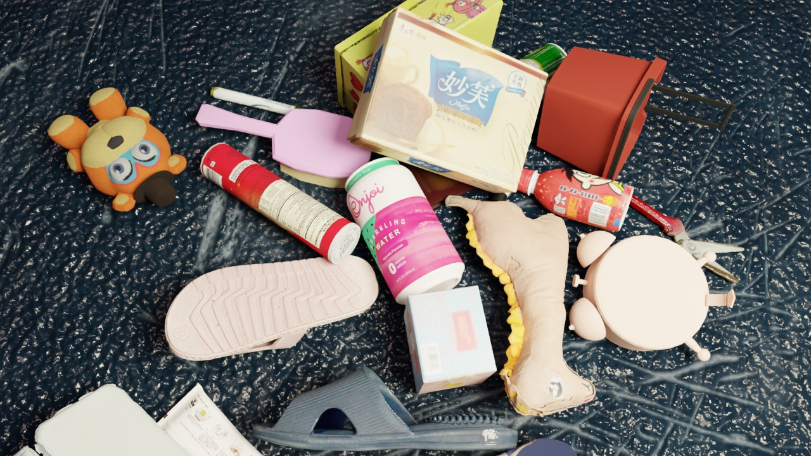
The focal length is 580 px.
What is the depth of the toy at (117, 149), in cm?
71.5
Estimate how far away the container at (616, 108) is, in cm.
71.8
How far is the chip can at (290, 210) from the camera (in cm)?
69.8
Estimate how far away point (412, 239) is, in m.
0.64
